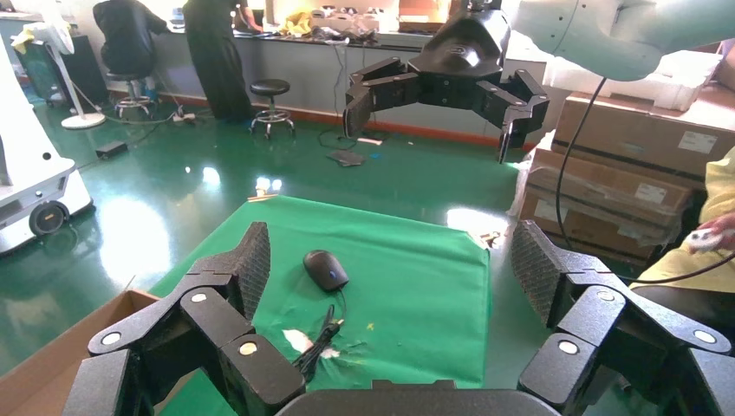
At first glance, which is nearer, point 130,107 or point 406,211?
point 406,211

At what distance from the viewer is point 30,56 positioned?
11.133ft

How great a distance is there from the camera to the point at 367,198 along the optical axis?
7.841 feet

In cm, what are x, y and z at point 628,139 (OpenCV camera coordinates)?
(115.5, -32.3, 165.8)

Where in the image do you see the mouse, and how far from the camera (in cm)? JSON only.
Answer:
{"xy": [325, 269], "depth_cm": 69.5}

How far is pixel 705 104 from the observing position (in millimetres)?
1764

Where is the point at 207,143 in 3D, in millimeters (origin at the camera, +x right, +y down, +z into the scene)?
(-1268, -546, 2962)

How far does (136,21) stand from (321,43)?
63.40 inches

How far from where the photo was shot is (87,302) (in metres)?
1.587

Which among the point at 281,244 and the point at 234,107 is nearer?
the point at 281,244

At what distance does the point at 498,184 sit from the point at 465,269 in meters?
2.010

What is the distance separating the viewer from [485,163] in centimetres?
287.6

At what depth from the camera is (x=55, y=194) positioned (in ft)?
6.351

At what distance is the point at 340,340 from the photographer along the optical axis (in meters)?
0.602

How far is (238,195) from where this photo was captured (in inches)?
92.60

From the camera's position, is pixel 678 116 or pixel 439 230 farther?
pixel 678 116

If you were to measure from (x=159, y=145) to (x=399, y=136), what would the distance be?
6.301 feet

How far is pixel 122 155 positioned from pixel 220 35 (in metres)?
1.148
